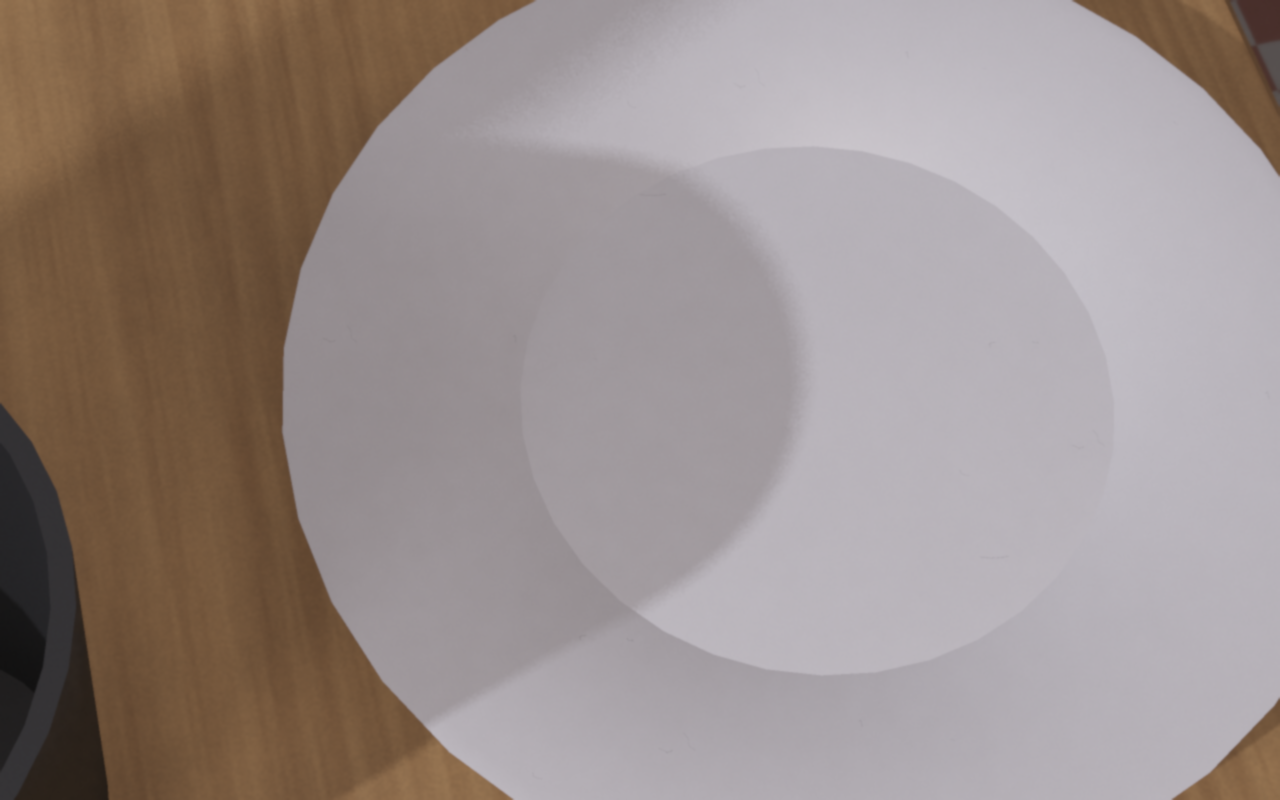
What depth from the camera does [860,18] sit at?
1.258ft

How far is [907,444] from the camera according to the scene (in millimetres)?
354

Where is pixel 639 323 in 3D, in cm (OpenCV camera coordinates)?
(0.0, -1.3, 36.4)

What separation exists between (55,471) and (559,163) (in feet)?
0.33

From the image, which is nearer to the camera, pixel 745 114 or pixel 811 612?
pixel 811 612

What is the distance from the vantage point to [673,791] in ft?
1.04

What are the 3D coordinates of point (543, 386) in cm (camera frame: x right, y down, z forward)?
(-1.6, -0.2, 35.8)

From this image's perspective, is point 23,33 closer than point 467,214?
No

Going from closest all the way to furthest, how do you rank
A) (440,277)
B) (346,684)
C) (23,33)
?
(346,684) < (440,277) < (23,33)

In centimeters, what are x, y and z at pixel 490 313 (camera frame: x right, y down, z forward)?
(-2.5, -1.5, 36.1)

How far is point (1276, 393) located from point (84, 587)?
195 millimetres

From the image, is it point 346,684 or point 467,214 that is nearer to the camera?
point 346,684

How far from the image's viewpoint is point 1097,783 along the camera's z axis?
0.32 metres

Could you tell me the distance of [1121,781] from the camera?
1.042ft

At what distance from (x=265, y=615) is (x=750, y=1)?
0.14m

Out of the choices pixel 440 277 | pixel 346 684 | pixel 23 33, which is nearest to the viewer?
pixel 346 684

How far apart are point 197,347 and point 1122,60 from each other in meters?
0.17

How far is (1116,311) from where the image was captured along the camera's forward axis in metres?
0.36

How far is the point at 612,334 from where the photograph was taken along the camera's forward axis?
0.36 metres

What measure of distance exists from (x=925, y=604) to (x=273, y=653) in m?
0.10

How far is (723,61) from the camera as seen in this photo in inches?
14.99

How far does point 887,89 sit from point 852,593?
0.10 meters

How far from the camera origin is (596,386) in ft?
1.18
